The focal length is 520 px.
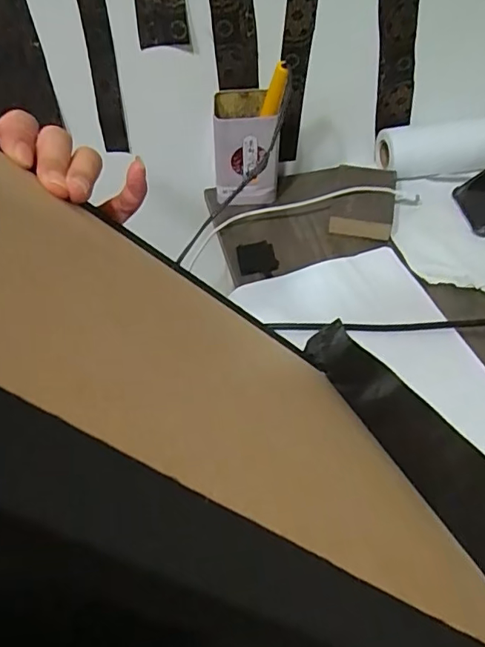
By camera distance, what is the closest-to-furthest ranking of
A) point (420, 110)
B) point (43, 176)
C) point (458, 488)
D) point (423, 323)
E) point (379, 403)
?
point (458, 488), point (43, 176), point (379, 403), point (423, 323), point (420, 110)

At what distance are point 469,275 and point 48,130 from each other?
451 millimetres

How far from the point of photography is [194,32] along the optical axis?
51.6cm

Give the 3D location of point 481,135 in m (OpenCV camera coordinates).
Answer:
(0.304, -0.239, 0.658)

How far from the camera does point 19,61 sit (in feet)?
1.658

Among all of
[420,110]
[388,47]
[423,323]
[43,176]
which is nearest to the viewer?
[43,176]

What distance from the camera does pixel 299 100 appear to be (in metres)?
0.597

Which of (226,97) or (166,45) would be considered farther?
(226,97)

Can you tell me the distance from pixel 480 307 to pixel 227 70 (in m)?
0.361

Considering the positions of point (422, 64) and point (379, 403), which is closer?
point (379, 403)

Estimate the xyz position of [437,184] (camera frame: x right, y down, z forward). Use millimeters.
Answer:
(241, -173, 641)

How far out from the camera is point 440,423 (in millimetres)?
240

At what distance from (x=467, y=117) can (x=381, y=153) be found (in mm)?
114

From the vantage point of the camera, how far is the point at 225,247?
1.942ft

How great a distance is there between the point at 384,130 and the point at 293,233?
173 mm

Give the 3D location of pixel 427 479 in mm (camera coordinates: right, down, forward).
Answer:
(80, 67, 230)

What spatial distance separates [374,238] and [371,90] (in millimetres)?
185

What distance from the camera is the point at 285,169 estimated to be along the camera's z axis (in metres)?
0.664

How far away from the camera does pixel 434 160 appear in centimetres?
66.3

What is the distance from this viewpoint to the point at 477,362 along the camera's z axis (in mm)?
468

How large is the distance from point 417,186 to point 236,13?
0.962 ft

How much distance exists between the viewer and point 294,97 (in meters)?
0.592

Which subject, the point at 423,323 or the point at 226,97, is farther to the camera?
the point at 226,97
